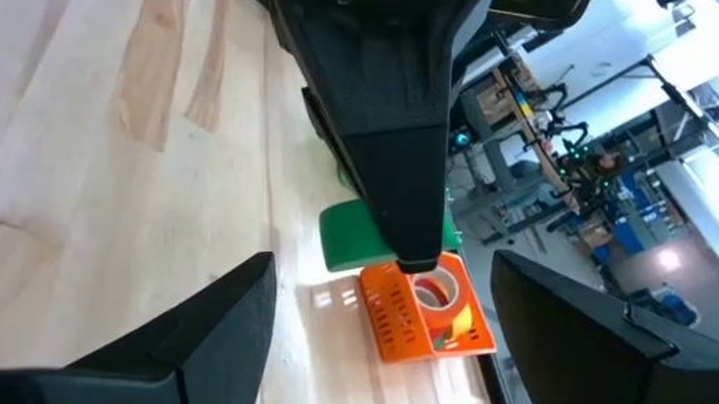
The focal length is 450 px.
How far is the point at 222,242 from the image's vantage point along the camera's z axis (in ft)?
1.043

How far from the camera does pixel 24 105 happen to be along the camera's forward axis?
245 mm

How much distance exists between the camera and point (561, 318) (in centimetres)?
7.9

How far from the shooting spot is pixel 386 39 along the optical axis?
11.7cm

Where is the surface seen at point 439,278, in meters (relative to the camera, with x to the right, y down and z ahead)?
(0.073, 0.070, 0.417)

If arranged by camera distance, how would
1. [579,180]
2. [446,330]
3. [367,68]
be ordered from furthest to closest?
[579,180]
[446,330]
[367,68]

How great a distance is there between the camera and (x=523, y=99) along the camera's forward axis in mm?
3786

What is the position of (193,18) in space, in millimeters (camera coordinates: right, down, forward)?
(-161, -178, 428)

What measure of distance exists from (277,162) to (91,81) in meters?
0.171

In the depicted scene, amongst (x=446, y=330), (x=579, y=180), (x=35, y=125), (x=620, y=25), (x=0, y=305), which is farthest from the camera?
(x=620, y=25)

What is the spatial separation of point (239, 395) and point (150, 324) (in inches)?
0.89

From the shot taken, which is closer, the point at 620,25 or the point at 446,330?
the point at 446,330

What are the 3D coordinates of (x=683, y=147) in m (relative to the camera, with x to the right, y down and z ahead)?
(3.222, -0.540, 4.457)

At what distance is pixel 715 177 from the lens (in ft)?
14.563

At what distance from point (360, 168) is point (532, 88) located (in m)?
4.198

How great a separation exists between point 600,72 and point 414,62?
525.7cm

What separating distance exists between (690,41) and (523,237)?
2520mm

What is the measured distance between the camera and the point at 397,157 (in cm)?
11.5

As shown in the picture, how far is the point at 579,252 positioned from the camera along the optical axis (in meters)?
5.098

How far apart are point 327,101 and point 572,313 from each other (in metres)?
0.073

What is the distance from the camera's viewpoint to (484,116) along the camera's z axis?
3777 mm

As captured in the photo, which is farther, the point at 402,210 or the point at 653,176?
the point at 653,176
